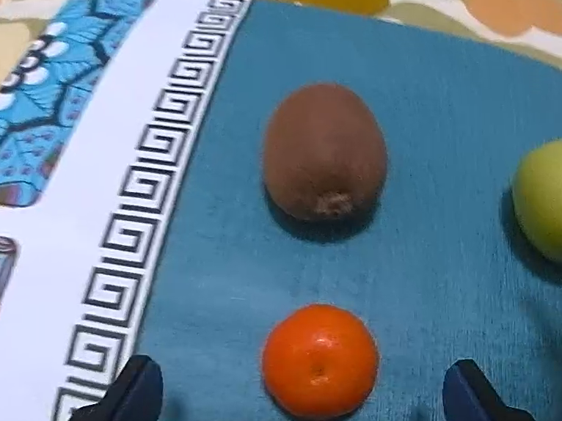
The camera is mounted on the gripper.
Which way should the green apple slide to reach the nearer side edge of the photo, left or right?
right
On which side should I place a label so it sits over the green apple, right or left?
right
